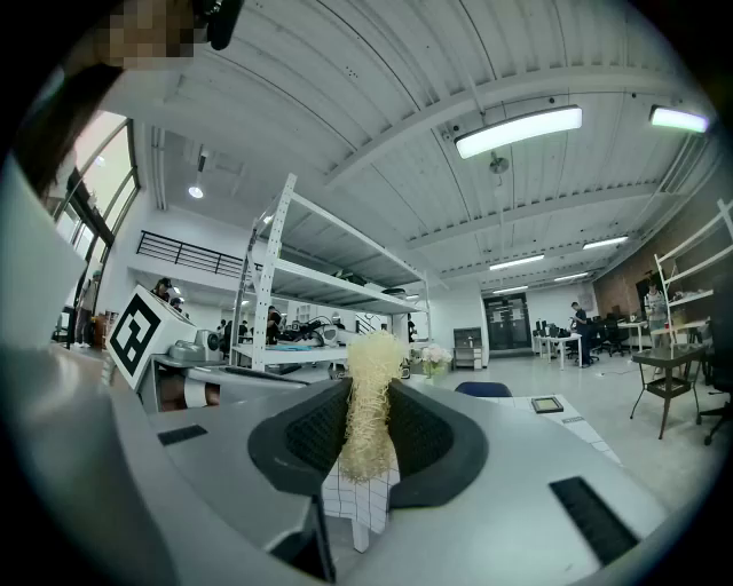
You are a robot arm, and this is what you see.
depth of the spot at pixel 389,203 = 230 centimetres
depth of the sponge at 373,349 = 10 centimetres
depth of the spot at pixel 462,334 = 480 centimetres
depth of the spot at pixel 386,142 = 124 centimetres
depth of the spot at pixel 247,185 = 180 centimetres
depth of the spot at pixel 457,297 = 506 centimetres
